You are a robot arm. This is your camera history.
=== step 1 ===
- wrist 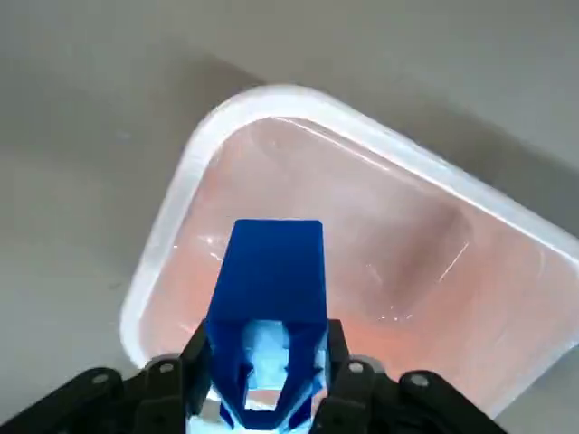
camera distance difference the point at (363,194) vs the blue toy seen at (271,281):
20.6 cm.
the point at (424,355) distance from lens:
38.4 cm.
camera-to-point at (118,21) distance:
28.1 cm.
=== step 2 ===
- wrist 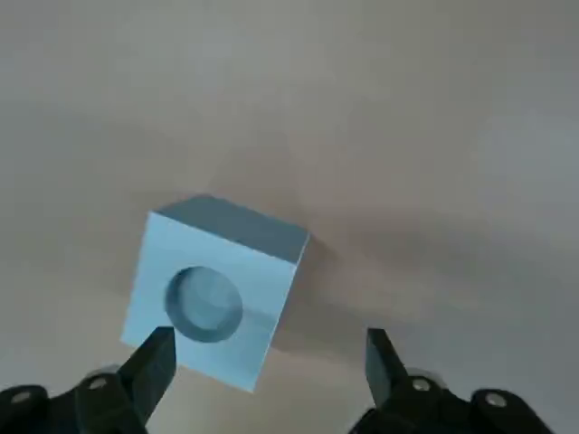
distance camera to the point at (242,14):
24.4 cm.
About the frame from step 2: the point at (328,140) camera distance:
25.4 cm.
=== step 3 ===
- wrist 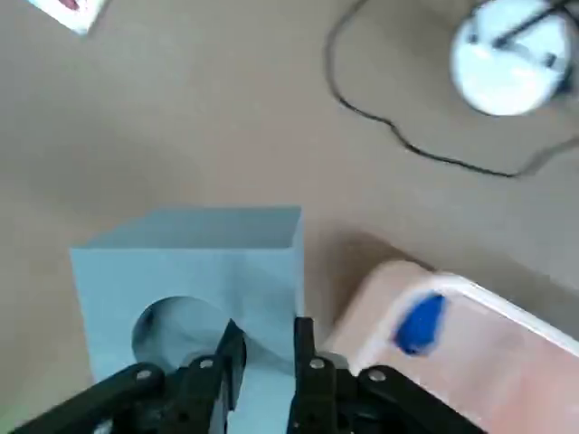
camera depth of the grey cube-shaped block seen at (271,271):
13.8 cm.
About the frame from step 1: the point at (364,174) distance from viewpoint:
33.9 cm.
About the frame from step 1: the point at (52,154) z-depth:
32.3 cm.
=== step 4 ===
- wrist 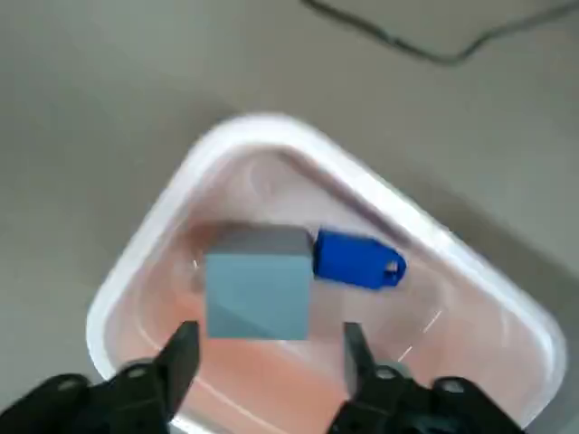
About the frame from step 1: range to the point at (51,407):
8.9 cm.
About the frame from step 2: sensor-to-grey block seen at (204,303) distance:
22.4 cm.
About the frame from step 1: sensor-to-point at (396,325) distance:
40.9 cm.
